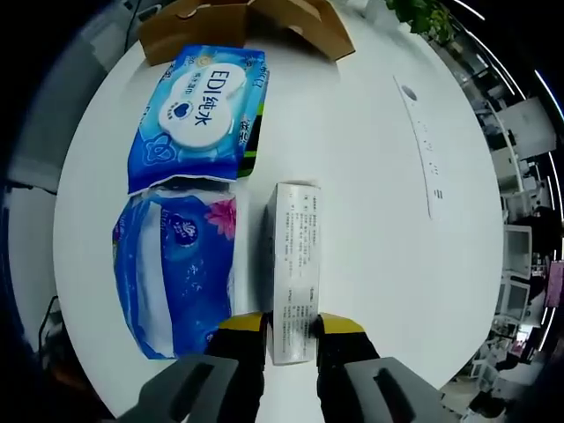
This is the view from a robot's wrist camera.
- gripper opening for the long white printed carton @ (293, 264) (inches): 1.1
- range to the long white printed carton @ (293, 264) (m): 0.101
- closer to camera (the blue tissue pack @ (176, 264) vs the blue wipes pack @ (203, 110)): blue tissue pack
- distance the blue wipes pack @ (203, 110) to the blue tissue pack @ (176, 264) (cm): 12.5
